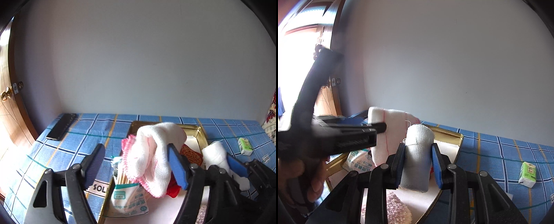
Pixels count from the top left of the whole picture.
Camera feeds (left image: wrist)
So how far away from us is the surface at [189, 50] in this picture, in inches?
Roughly 10.0 in
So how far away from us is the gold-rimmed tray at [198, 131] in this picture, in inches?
Roughly 10.1 in
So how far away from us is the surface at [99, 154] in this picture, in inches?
Roughly 3.7 in
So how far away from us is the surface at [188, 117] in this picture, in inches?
Roughly 15.1 in
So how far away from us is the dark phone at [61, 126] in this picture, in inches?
Roughly 13.2 in
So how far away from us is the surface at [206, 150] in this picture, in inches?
Roughly 7.3 in
